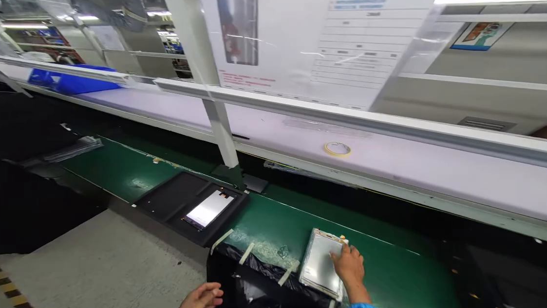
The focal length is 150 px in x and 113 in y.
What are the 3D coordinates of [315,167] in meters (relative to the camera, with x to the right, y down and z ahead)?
(0.134, 0.058, 0.489)

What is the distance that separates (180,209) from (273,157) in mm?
568

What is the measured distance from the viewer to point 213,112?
41.3cm

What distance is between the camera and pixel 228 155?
577mm

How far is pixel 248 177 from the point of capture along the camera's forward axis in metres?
1.004

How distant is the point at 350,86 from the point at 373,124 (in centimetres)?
8.5

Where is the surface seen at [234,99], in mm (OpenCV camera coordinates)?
(-81, -150, 312)

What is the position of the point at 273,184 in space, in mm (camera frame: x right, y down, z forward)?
(-4, 253, 963)

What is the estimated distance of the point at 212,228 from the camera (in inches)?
25.17

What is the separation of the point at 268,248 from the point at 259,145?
1.925 ft

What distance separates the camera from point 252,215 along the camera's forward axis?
0.799 m

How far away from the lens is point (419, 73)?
2.086ft

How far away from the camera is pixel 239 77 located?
29.1 cm

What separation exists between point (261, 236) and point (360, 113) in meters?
0.777

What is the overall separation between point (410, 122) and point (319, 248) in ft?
2.364

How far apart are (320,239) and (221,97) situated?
792 mm

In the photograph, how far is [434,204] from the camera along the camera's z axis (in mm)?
397

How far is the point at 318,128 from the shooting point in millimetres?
638
